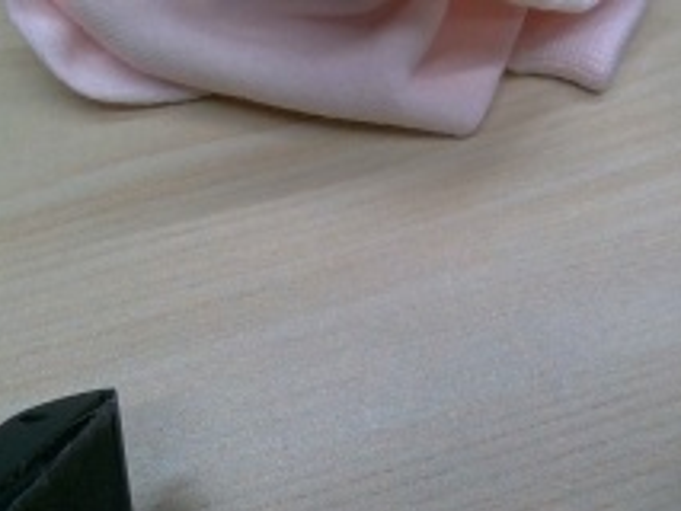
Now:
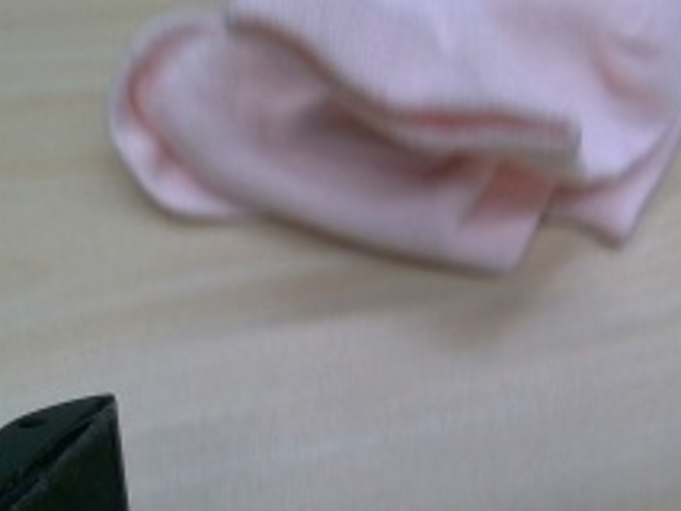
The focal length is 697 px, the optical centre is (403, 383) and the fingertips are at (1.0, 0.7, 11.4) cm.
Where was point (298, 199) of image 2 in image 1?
[234, 73]
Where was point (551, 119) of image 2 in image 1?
out of view
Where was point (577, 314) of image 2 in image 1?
[553, 172]
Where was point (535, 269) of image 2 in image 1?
[503, 125]
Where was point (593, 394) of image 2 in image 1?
[576, 254]
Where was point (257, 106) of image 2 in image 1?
out of view
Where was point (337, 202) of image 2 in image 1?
[275, 70]
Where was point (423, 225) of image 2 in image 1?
[371, 84]
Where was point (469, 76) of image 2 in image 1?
out of view
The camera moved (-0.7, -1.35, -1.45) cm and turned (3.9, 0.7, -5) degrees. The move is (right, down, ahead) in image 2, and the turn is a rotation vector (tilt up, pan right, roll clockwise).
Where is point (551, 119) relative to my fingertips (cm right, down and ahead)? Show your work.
Same point in image 1: out of view, so can't triangulate
Depth ≈ 12.6 cm
Right of the camera = (x - centre x) * depth / focal length = (551 - 403) * 12.6 / 697 = 2.7 cm
Down from the camera = (y - centre y) * depth / focal length = (119 - 383) * 12.6 / 697 = -4.8 cm
Offset = (right, down, depth) - fingertips = (2.7, -4.8, 12.6) - (1.0, 0.7, 11.4) = (1.7, -5.5, 1.2) cm
Between the fingers? no
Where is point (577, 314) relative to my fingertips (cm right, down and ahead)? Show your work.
Same point in image 1: (553, 172)
Lens distortion: small
Corrected for the turn = (553, 172) rotated by (-3.9, -0.7, 5) degrees = (557, 236)
Parallax in y = 236 - 314 = -78 px
Pixels from centre = 236 - 383 = -147 px
Depth = (focal length * move down - pixels from centre * move ahead) / parallax = (697 * (-1.35) - (-147) * (-1.45)) / (-78) = (-940.95 - 213.15) / (-78) = -1154.1 / (-78) = 14.8 cm
Right of the camera = (x - centre x) * depth / focal length = (577 - 403) * 14.8 / 697 = 3.7 cm
Down from the camera = (y - centre y) * depth / focal length = (314 - 383) * 14.8 / 697 = -1.5 cm
Offset = (right, down, depth) - fingertips = (3.7, -1.5, 14.8) - (1.0, 0.7, 11.4) = (2.7, -2.2, 3.4) cm
Between the fingers? no
